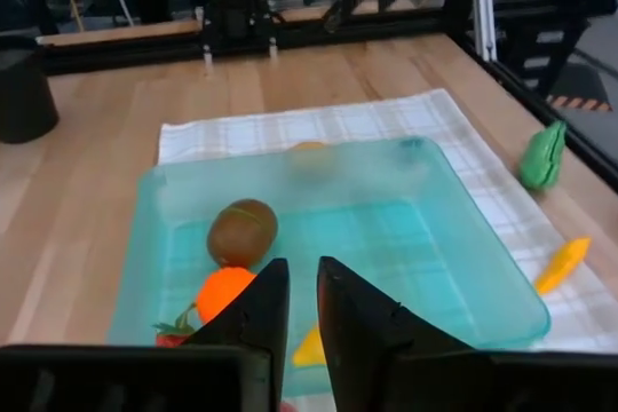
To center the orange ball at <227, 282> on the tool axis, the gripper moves 4.1 cm to the left and 8.5 cm down.
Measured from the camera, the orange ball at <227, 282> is 26.7 cm away.
